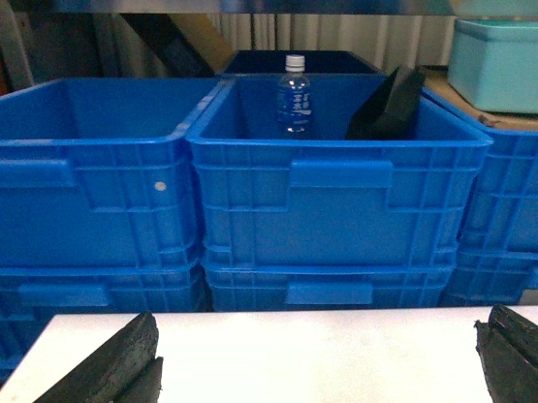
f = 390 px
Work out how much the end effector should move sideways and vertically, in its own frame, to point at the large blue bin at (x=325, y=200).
right: 0.033 meters, down: 0.111 meters
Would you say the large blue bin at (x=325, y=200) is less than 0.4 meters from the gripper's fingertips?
yes
